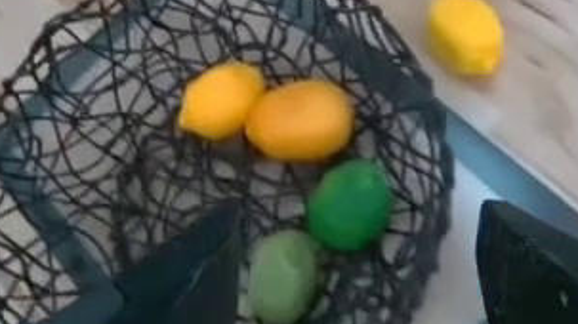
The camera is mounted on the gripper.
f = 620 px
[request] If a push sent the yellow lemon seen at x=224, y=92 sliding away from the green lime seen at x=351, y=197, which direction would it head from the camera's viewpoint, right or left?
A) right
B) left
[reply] B
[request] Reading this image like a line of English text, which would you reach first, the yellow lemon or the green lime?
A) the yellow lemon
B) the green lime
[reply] A
